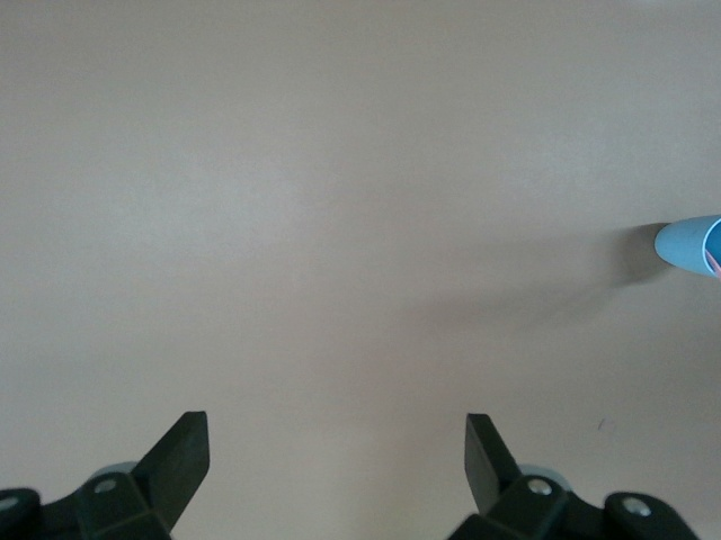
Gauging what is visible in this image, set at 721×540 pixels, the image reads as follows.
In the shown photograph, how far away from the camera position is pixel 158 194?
1.948 feet

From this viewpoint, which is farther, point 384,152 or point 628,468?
point 628,468

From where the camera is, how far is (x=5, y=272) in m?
0.608

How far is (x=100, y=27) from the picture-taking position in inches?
22.35

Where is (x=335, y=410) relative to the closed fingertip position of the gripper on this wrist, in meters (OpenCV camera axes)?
(-0.031, 0.134, 0.467)

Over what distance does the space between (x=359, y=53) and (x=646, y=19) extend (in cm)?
37.5

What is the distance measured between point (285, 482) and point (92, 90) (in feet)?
2.003

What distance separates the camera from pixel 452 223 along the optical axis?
0.598 meters

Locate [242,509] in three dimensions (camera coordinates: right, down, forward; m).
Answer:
(-0.182, 0.353, 0.652)

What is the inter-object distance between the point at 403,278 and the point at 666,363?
39.9 cm

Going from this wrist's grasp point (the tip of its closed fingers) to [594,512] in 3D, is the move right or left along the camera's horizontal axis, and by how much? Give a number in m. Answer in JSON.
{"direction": "right", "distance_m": 0.065}

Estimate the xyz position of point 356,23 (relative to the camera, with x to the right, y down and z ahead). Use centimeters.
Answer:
(-1.0, -32.9, 56.6)

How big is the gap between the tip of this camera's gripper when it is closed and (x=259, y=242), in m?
0.470

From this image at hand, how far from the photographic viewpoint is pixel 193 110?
22.84 inches

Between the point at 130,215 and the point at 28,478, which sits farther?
the point at 28,478

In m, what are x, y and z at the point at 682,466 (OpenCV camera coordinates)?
(0.470, 0.284, 0.640)

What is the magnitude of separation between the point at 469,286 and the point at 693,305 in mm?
319

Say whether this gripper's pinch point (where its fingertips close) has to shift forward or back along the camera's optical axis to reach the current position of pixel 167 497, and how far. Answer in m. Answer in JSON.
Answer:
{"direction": "back", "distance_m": 0.043}

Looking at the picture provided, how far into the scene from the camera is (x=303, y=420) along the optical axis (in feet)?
2.079

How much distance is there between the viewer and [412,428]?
2.083 feet

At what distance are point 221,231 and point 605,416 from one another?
2.004 ft

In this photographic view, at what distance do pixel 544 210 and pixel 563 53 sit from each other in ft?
0.677

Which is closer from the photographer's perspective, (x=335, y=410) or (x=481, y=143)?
(x=481, y=143)

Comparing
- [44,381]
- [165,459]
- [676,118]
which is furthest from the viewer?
[44,381]

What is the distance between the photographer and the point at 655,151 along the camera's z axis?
0.584m

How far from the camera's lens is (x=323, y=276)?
23.91 inches

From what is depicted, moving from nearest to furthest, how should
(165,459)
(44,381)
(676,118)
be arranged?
1. (165,459)
2. (676,118)
3. (44,381)
